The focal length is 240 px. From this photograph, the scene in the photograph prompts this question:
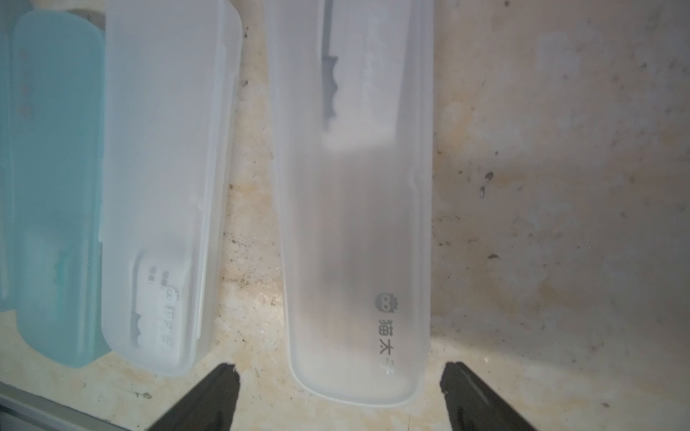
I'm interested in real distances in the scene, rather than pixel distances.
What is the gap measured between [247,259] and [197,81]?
0.091m

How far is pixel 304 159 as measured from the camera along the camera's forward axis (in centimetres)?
12.0

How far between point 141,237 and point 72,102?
0.082 meters

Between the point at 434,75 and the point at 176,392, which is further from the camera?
the point at 176,392

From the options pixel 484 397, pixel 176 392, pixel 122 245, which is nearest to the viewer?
pixel 484 397

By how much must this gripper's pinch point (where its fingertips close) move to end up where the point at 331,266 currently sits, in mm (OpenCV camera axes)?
(-6, -32, 29)

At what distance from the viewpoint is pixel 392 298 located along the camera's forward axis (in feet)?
0.397

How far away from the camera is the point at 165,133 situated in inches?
5.05

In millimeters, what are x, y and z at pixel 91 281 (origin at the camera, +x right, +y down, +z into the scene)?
(-164, 32, 158)

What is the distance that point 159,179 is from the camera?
13.2 cm

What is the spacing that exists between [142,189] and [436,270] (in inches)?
6.55

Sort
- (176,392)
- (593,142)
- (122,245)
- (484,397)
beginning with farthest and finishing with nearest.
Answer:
(176,392), (122,245), (593,142), (484,397)

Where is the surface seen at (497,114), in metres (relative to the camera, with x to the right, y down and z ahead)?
(0.071, -0.048, 0.109)

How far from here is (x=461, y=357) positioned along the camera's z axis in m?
0.126

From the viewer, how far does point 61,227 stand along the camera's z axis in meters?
0.156

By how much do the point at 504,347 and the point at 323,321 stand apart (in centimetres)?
9.2

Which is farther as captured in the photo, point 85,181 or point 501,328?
point 85,181

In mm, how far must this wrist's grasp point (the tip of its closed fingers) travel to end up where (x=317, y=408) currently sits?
78

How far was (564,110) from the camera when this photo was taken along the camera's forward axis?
0.340 feet

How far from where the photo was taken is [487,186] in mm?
113

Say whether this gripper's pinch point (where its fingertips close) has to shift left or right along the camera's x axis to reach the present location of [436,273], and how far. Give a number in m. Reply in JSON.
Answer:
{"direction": "right", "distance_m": 0.048}

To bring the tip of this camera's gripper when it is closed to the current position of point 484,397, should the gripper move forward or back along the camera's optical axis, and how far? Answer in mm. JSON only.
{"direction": "back", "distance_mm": 23}

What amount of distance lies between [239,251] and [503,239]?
5.61 inches

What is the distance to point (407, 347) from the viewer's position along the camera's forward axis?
0.122 m

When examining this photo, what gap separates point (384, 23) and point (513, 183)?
89 millimetres

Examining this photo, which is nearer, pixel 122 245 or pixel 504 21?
pixel 504 21

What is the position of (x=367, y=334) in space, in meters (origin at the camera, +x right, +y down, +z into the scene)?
(0.013, 0.051, 0.125)
